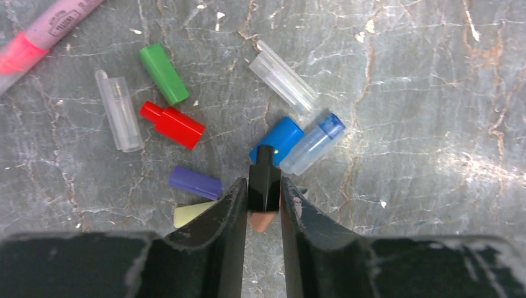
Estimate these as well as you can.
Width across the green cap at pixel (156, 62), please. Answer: ~1.1 cm
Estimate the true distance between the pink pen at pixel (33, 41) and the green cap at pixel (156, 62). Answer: ~5.6 cm
